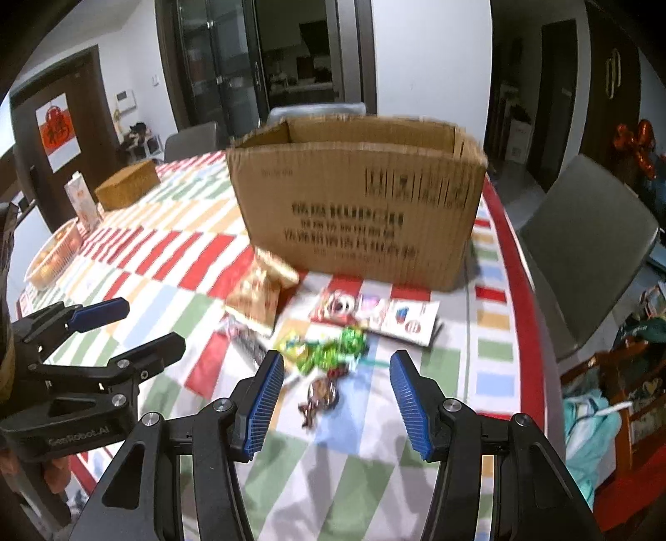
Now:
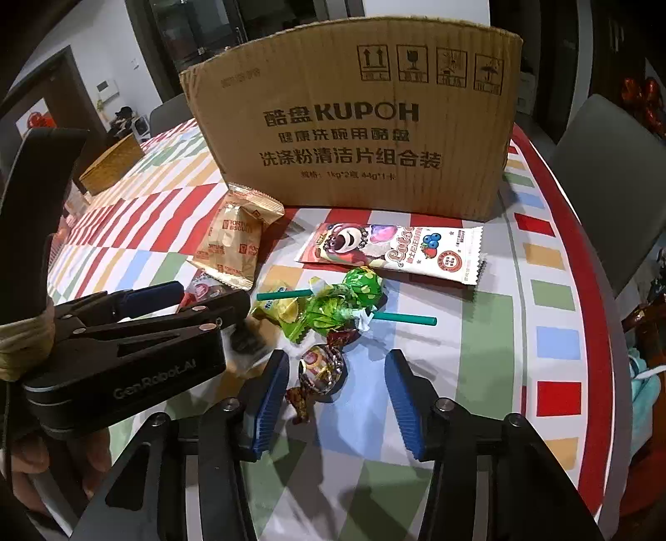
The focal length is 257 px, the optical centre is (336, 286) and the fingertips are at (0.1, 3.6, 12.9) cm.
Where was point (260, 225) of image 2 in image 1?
[280, 286]
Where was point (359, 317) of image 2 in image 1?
[349, 361]
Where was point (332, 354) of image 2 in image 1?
[330, 383]
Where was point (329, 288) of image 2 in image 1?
[331, 341]
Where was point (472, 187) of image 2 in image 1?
[439, 271]
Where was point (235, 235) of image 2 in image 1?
[261, 293]
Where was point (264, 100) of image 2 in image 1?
[293, 193]
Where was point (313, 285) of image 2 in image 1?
[320, 338]
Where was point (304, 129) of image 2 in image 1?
[320, 220]
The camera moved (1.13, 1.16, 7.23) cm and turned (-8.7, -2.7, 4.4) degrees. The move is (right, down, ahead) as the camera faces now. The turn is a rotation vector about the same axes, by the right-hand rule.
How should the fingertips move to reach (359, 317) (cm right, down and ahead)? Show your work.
Same point in image 1: (349, 361)
Lens distortion: small
With the camera's turn undone = (349, 361) rotated by (8.7, 2.7, -4.4) degrees = (365, 319)
Disparity in x = 365 - 359 = 6 px, too small to triangulate
Depth by eye ≈ 12.4 cm
Right of the camera = (x - centre x) × depth / focal length = (359 - 336) × 12.4 / 257 = 1.1 cm
Down from the camera = (y - centre y) × depth / focal length = (317 - 286) × 12.4 / 257 = 1.5 cm
From the fingertips = (right, down, depth) - fingertips = (1.1, 1.5, 12.4) - (0.1, 3.6, 12.9) = (1.0, -2.1, -0.5) cm
Would the fingertips close on that exact spot? no
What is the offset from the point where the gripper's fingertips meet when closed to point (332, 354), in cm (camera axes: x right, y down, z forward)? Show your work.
Same point in image 1: (330, 383)
Lens distortion: small
With the camera's turn undone = (330, 383) rotated by (8.7, 2.7, -4.4) degrees = (348, 340)
Disparity in x = 348 - 332 = 16 px
Pixels from centre = 348 - 336 = 12 px
Depth = (focal length × move right - pixels from centre × move ahead) / disparity = (257 × 1.13 - 12 × 7.23) / 16 = (290.41 - 86.76) / 16 = 203.65 / 16 = 12.7 cm
Right of the camera = (x - centre x) × depth / focal length = (332 - 336) × 12.7 / 257 = -0.2 cm
Down from the camera = (y - centre y) × depth / focal length = (354 - 286) × 12.7 / 257 = 3.4 cm
From the fingertips = (right, down, depth) - fingertips = (-0.2, 3.4, 12.7) - (0.1, 3.6, 12.9) = (-0.3, -0.2, -0.2) cm
Would the fingertips close on that exact spot? yes
